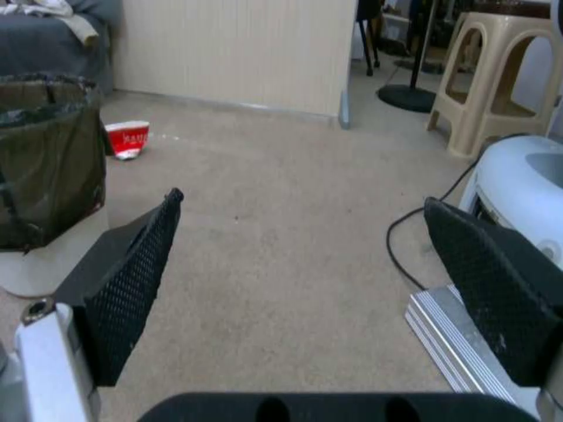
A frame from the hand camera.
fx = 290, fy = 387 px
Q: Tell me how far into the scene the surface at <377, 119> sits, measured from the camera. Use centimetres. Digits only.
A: 146.3
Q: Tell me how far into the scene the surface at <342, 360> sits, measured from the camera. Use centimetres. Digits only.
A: 46.9
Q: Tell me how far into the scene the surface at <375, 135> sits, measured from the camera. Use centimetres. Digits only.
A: 129.5
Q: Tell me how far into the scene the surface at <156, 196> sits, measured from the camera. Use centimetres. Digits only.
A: 80.7
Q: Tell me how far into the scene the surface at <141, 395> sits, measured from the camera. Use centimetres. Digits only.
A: 40.6
